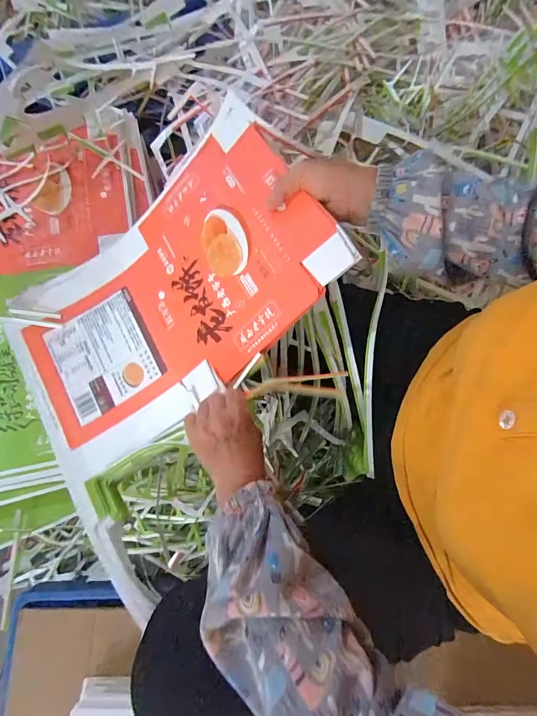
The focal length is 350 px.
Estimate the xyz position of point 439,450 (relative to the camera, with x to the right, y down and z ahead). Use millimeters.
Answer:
(137, 74, 278)

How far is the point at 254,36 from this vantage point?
610mm

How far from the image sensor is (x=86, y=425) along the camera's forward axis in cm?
48.7

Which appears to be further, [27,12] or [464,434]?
[27,12]

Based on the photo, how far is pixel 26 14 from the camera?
0.869 metres

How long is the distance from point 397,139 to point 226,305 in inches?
17.49

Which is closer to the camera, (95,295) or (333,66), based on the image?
(95,295)

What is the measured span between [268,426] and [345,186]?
35.1cm

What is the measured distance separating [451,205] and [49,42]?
91.9cm

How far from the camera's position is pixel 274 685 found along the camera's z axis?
239 millimetres

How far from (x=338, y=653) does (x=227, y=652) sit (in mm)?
98

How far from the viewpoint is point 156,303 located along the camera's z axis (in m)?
0.505

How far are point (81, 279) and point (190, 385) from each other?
0.865 feet

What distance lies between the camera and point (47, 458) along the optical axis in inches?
19.27

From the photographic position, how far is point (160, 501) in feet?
1.750

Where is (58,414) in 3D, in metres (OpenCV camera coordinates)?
(-0.300, 0.081, 0.498)

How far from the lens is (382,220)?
1.239 feet

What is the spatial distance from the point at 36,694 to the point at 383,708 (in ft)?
2.255

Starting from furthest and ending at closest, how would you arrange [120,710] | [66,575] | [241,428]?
[66,575]
[120,710]
[241,428]

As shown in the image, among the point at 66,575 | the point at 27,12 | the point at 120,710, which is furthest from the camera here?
the point at 27,12

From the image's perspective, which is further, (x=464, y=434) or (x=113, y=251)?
(x=113, y=251)

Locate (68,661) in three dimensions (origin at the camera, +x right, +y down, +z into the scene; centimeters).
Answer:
(-36.5, 55.4, 63.5)

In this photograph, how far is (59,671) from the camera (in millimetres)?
618
